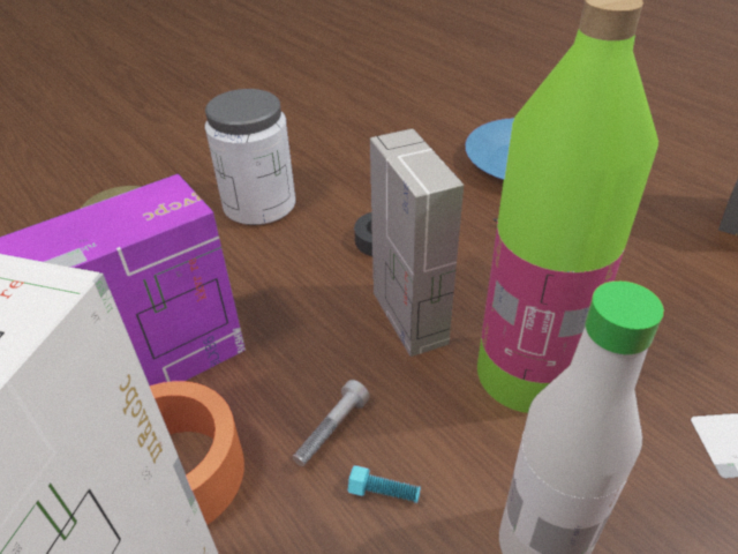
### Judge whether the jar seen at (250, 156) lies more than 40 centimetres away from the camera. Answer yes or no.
Yes.

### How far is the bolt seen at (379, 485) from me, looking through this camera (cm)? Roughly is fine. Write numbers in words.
Forty-five centimetres.

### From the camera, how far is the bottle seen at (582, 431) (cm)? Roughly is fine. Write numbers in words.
Thirty-one centimetres.

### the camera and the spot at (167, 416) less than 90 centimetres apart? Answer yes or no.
Yes.

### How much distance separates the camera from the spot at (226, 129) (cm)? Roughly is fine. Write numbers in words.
Sixty-three centimetres.

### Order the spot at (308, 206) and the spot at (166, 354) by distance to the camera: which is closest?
The spot at (166, 354).

